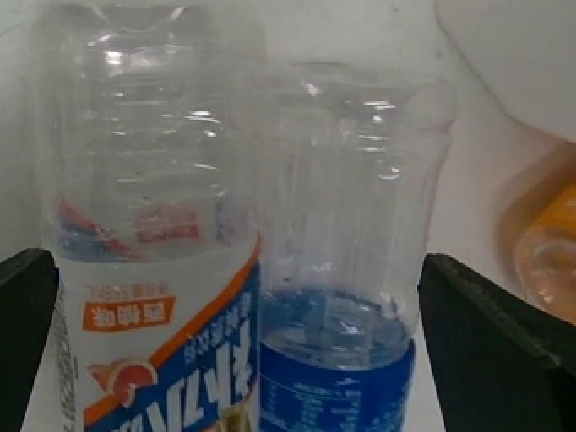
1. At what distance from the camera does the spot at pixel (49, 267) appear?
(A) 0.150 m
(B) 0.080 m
A
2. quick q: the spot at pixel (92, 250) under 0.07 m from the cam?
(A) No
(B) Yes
A
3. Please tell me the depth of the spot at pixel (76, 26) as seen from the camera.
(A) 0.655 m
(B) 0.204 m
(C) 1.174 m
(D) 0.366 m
B
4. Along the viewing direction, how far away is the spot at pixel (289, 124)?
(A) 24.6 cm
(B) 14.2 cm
A
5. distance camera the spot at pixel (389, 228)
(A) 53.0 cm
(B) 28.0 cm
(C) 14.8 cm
B
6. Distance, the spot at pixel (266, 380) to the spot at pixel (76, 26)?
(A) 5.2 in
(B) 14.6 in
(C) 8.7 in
A
